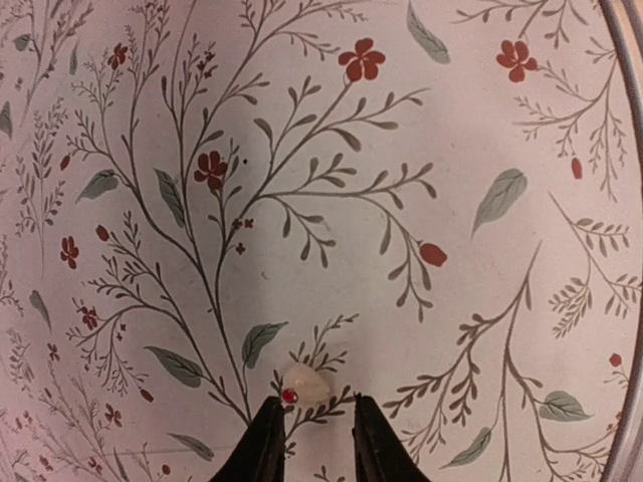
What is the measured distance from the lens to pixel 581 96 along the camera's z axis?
10.5 centimetres

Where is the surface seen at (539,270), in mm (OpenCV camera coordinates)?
(84, 13, 112)

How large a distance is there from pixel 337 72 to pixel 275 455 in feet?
0.426

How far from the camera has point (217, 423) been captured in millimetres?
138

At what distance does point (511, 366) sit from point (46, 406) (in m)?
0.275

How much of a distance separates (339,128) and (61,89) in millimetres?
162

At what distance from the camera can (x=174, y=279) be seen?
0.137 metres

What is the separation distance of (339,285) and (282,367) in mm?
41

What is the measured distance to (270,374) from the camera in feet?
0.433

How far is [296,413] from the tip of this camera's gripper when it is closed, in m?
0.045

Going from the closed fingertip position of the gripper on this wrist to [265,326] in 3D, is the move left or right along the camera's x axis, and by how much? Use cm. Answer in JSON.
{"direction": "left", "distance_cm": 2.1}

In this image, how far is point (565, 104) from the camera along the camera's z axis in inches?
4.19

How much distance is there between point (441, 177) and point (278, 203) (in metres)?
0.061

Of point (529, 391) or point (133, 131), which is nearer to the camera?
point (529, 391)

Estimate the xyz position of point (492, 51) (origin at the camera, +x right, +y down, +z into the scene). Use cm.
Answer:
(6.9, -7.3, 11.0)

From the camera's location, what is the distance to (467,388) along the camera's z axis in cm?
11.9

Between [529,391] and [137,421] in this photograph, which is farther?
[137,421]

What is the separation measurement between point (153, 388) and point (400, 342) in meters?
0.118

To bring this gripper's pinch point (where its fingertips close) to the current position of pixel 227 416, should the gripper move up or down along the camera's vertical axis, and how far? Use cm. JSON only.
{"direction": "down", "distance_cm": 2.9}

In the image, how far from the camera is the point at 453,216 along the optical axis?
0.117 meters

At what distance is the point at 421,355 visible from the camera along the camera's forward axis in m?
0.122

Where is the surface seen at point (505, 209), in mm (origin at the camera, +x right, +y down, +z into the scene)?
(69, -10, 114)

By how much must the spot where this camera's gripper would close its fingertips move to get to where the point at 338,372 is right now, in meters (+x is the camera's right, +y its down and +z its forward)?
(0.007, 0.001, 0.034)

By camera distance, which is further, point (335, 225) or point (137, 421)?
point (137, 421)

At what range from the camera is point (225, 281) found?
133mm
